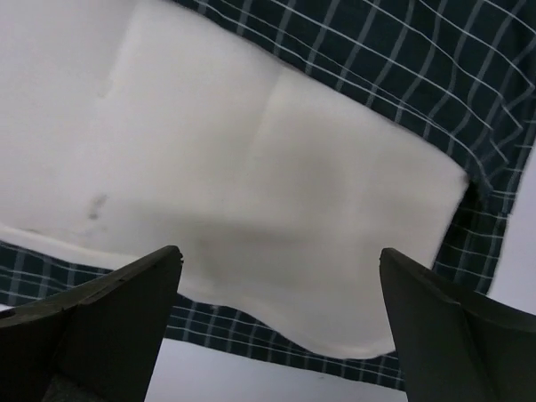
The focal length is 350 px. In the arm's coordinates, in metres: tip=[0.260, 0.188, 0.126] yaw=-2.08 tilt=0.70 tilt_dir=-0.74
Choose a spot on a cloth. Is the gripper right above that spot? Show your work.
Cloth: pixel (465, 75)
Going straight down, the gripper lands at: (259, 213)
Offset right in the picture ≈ 0.158 m
Offset up in the picture ≈ 0.099 m
Picture right, in the arm's axes = (cos(yaw), sin(yaw)) = (cos(-2.08), sin(-2.08)) = (-0.487, -0.873)
Picture up, in the arm's axes = (-sin(yaw), cos(yaw)) = (0.873, -0.487)
Move = offset right · picture right + offset up · picture up = 0.158 · (-0.487, -0.873) + 0.099 · (0.873, -0.487) = (0.009, -0.186) m
Target = tip + move = (0.260, 0.188) + (0.009, -0.186) = (0.269, 0.002) m
Length of the move = √(0.009² + (-0.186)²) = 0.186 m
Lined up (within 0.02 m)? 0.186 ≥ 0.02, so no
